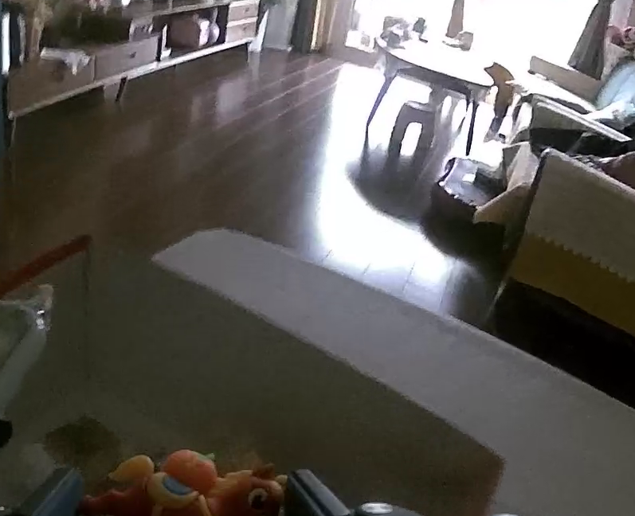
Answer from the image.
**Point to an orange toy horse.**
x=190, y=510

**Depth to the spot at x=450, y=6, please. Use centimetres. A rough figure will do. Leave out the unit.**
424

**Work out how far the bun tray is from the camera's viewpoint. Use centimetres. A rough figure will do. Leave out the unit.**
No bun tray visible

**Does the spot at x=221, y=506 appear deeper in the image than the spot at x=400, y=256?**
No

